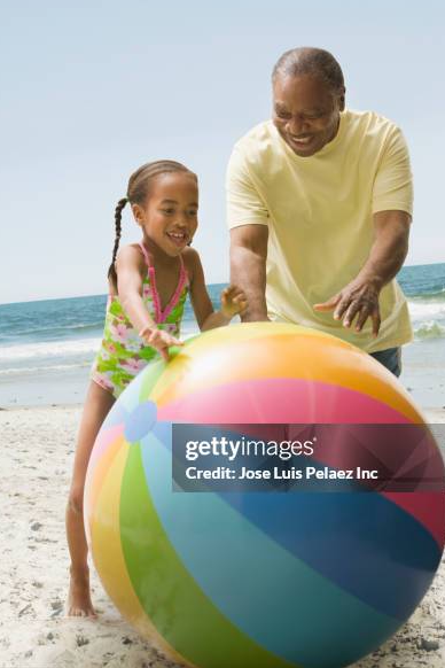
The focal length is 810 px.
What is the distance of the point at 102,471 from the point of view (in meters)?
2.80

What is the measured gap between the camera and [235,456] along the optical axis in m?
2.48

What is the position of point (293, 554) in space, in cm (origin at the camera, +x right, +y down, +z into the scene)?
(21, 66, 240)

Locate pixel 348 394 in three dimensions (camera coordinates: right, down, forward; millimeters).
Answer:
(401, 192, 2583)

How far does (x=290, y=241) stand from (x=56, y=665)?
2.27m

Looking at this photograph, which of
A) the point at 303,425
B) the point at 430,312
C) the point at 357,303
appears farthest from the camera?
the point at 430,312

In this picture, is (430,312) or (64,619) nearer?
(64,619)

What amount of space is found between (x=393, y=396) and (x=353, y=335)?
1.51 m

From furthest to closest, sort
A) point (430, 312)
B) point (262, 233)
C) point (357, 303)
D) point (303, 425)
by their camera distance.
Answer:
1. point (430, 312)
2. point (262, 233)
3. point (357, 303)
4. point (303, 425)

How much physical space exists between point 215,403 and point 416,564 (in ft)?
2.78

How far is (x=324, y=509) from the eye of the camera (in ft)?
8.00

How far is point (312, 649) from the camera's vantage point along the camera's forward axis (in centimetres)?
255

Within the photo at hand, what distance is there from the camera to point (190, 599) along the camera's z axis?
250cm

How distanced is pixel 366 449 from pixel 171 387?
0.67 m

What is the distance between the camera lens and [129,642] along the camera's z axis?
3.40 metres

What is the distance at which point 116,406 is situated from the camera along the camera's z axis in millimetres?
2937

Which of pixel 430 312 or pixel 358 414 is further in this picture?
pixel 430 312

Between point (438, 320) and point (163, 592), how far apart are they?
19662 mm

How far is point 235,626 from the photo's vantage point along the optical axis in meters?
2.48

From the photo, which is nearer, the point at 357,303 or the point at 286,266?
the point at 357,303

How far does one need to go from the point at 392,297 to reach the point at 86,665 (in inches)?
93.8

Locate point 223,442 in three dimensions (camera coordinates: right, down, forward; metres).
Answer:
(0.00, 0.34, 2.50)

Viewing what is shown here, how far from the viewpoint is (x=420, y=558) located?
2640 mm
